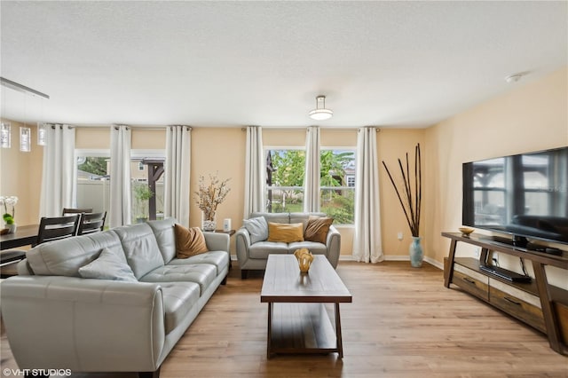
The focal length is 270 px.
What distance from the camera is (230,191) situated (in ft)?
16.6

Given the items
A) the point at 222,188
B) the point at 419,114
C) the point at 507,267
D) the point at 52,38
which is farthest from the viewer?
the point at 222,188

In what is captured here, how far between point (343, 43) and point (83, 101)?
11.6 ft

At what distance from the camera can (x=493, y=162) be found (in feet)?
10.2

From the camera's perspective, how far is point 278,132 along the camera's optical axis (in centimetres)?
510

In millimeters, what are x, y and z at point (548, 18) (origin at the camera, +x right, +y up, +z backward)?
(1819, 1177, -1838)

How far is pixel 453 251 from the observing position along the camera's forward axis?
11.5ft

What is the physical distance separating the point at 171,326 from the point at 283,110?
3072 millimetres

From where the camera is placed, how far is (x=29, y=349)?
5.61 feet

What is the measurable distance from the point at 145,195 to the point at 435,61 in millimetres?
5026

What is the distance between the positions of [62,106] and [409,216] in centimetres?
591

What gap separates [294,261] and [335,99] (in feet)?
6.87

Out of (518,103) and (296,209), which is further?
(296,209)

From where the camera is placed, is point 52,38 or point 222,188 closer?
point 52,38

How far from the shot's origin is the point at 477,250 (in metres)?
3.65

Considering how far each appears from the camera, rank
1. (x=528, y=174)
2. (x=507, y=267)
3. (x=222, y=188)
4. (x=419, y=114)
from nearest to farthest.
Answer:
(x=528, y=174) < (x=507, y=267) < (x=419, y=114) < (x=222, y=188)

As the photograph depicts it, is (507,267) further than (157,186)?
No

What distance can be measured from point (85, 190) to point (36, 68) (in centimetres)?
308

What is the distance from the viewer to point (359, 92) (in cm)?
322

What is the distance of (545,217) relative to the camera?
250 cm

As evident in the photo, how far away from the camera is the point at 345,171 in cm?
519

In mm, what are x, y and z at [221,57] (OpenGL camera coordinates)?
(-563, 1186, -2400)

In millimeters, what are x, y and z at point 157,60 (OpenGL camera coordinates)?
(-1171, 1187, -2471)
